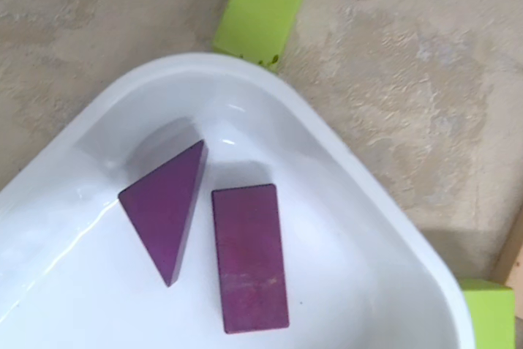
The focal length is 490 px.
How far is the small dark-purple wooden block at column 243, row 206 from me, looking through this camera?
20.8 centimeters
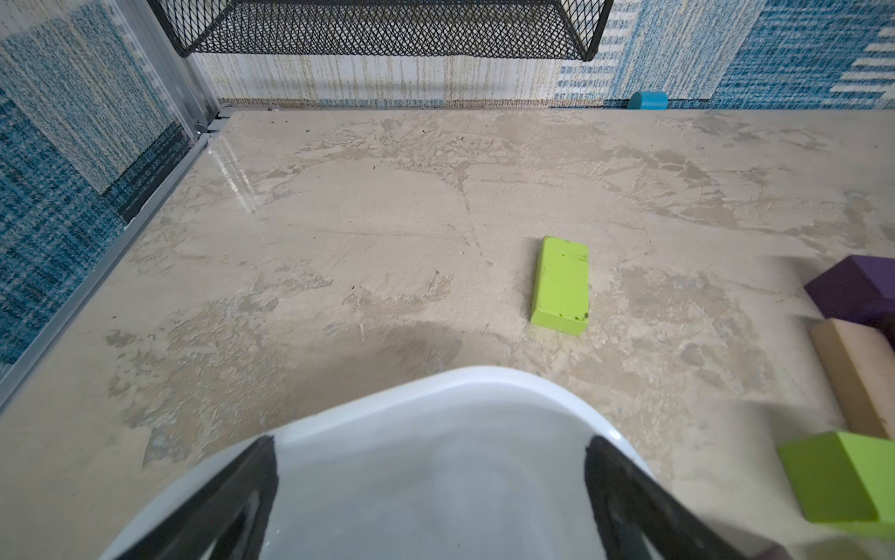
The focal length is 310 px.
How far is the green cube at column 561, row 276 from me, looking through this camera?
19.1 centimeters
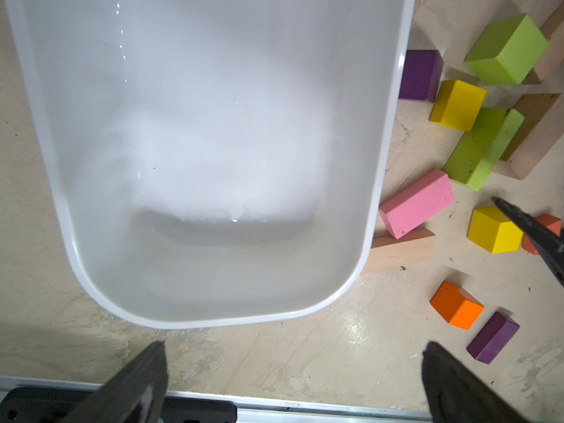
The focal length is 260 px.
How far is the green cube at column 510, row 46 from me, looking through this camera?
17.6 centimeters
